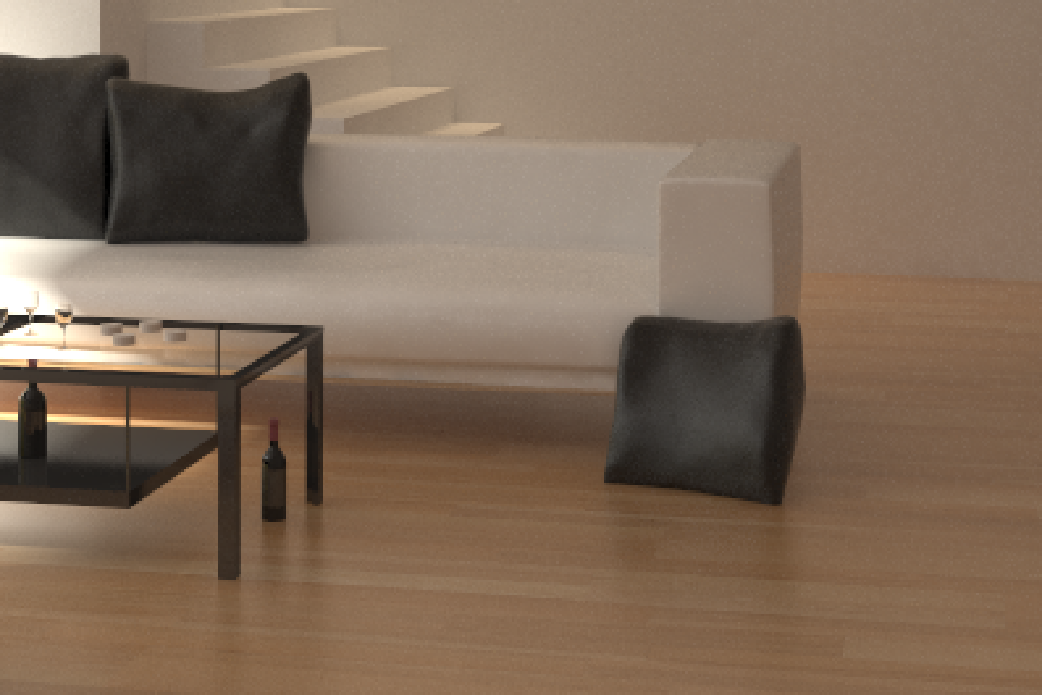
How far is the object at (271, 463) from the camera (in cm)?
542.6
